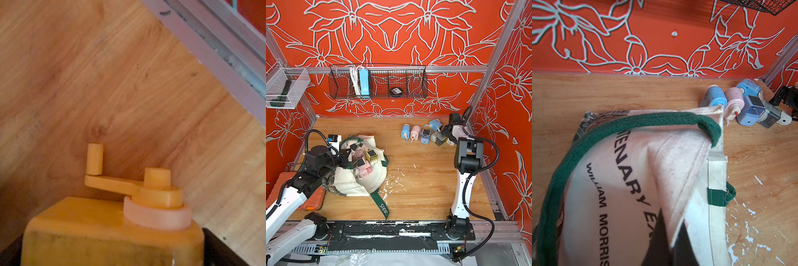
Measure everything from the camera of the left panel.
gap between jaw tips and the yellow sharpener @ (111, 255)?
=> Roughly 1.3 inches.
